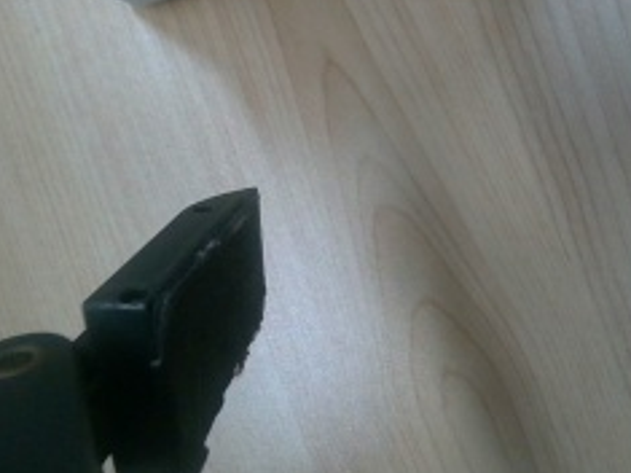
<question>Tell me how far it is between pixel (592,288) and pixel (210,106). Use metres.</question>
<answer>0.125</answer>
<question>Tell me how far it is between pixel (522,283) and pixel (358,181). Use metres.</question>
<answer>0.056</answer>
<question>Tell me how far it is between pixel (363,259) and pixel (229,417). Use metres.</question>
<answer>0.061</answer>
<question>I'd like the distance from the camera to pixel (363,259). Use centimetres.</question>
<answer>17.3</answer>
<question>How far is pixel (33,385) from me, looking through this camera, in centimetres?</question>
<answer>6.6</answer>
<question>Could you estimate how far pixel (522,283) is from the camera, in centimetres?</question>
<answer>16.4</answer>
